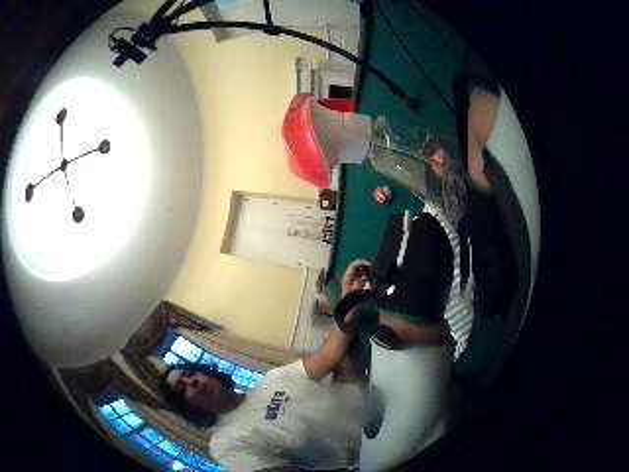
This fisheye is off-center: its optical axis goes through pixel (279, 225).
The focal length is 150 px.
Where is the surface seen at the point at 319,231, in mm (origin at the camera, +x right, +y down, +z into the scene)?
(824, 105, 3001)

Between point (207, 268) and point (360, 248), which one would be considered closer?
point (360, 248)

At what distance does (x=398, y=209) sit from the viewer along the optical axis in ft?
1.129

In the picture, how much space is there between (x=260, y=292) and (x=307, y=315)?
0.960 m

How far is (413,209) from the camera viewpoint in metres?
0.271

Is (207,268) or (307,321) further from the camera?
(207,268)

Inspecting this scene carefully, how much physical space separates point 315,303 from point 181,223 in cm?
335.9

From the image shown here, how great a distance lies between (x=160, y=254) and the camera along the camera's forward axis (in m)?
2.819

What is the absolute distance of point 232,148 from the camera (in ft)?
9.789

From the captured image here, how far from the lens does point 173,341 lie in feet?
7.877

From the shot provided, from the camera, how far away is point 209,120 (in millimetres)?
2766

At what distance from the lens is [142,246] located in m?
2.450

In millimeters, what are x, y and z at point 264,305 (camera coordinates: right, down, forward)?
(-254, 1455, 2553)

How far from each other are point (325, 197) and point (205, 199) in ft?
9.597

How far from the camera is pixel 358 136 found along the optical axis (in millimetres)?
71

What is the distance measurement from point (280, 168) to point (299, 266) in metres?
1.990

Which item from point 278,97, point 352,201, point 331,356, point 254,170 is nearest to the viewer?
point 331,356

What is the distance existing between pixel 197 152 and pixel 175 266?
2805 millimetres

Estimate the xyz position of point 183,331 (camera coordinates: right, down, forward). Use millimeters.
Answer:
(-1705, 1910, 2085)

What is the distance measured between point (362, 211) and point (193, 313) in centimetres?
315.1

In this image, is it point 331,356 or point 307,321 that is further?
point 307,321

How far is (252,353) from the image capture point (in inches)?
73.33

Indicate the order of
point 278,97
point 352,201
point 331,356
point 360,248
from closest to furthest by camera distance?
1. point 331,356
2. point 360,248
3. point 352,201
4. point 278,97
